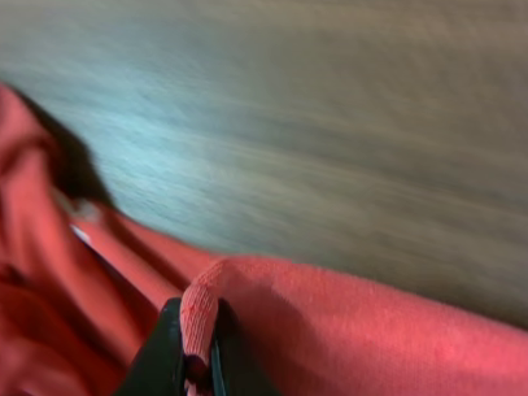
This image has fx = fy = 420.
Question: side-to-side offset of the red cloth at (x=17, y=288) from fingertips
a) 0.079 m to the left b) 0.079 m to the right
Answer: a)

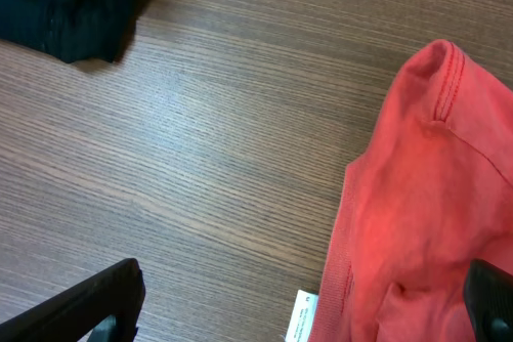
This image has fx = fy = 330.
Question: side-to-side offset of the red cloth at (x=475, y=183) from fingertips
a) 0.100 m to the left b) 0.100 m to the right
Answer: b)

